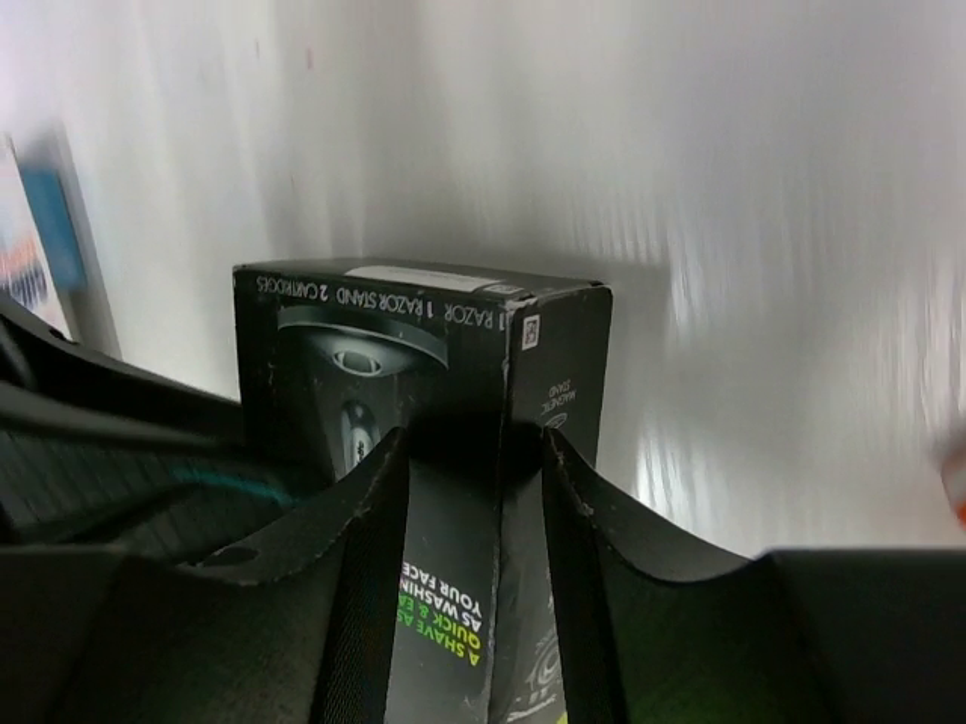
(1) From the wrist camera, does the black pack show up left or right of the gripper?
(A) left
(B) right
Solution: A
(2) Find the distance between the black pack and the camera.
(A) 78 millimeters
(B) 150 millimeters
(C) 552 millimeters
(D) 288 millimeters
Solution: B
